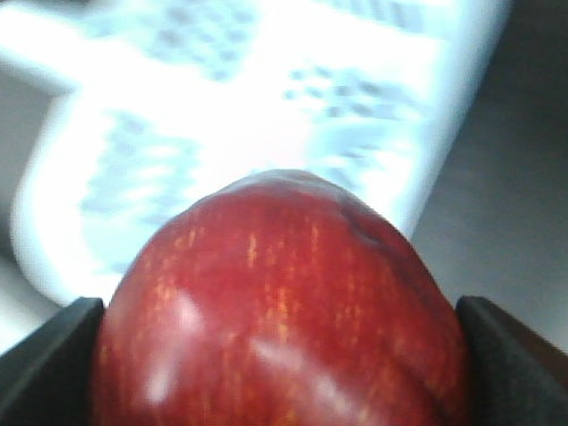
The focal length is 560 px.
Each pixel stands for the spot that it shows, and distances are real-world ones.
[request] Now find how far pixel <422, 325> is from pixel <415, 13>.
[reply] About 0.268 m, straight-line.
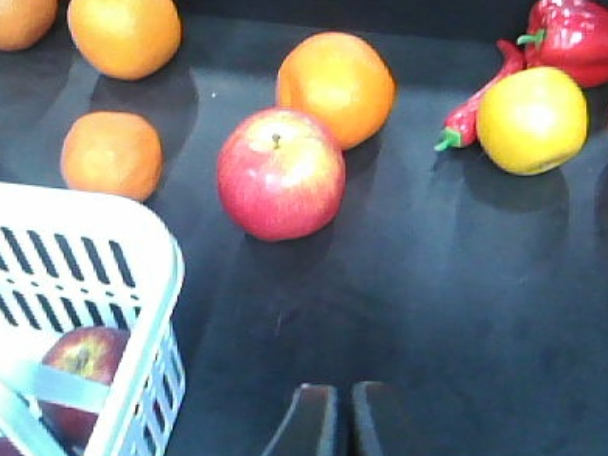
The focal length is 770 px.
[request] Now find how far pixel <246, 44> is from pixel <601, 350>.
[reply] About 0.440 m, straight-line.
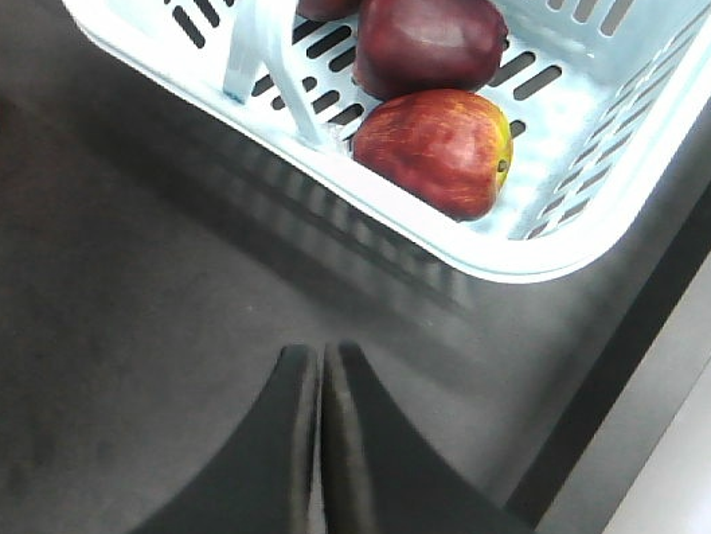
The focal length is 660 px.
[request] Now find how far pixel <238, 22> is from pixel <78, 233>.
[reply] About 0.262 m, straight-line.
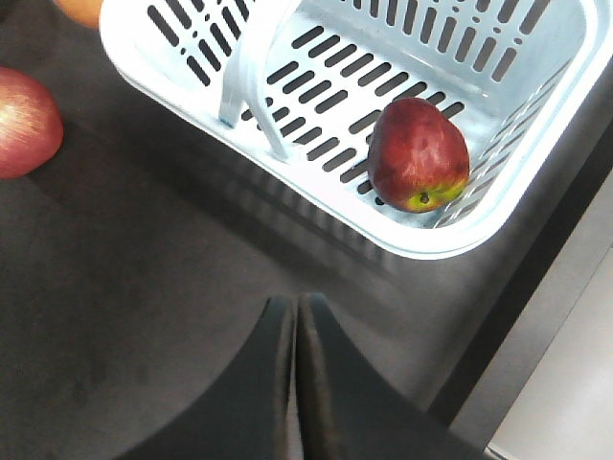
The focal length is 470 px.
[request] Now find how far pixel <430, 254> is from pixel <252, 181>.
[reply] About 0.207 m, straight-line.
